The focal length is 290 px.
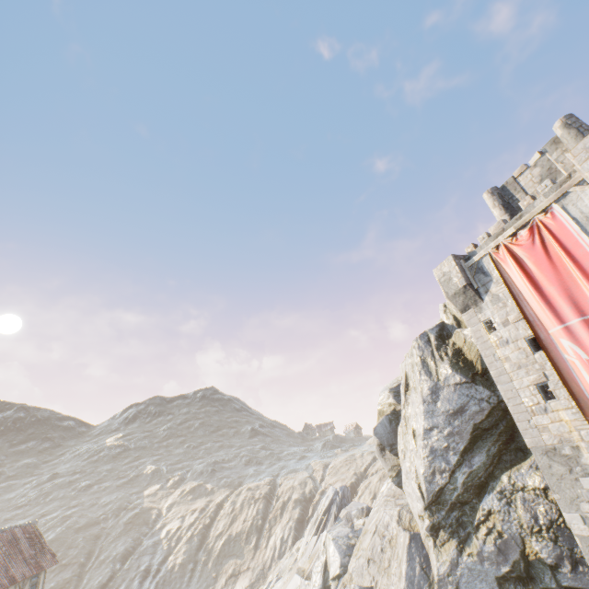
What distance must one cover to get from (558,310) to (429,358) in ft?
29.6

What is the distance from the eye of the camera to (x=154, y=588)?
37219mm

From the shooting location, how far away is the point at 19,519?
55125mm

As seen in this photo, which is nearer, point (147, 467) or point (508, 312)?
point (508, 312)

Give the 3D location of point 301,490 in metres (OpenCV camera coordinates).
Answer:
(1.20, 34.13, 51.16)

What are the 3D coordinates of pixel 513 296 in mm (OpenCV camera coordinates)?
(9864, 103, 13234)

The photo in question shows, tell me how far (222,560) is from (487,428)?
142ft

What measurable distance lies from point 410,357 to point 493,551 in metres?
11.1

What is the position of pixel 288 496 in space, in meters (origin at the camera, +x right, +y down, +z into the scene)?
(-1.02, 34.53, 50.34)

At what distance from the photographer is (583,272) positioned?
35.8 ft

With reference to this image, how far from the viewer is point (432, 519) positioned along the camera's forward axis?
16.7 meters

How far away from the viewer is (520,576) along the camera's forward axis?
1374cm

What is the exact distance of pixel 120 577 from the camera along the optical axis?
129 ft

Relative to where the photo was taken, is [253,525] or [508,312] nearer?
[508,312]

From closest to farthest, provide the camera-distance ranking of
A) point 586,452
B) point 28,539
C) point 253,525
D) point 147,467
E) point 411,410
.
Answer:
point 586,452
point 411,410
point 28,539
point 253,525
point 147,467

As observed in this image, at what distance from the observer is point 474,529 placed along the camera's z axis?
15164 mm

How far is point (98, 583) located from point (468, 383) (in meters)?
53.2

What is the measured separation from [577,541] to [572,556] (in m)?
2.25

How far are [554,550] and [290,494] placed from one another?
4628cm

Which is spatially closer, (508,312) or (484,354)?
(508,312)

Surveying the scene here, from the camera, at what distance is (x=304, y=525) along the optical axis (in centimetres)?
4338

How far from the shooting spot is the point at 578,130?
595 inches

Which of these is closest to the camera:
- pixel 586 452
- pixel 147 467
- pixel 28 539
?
pixel 586 452
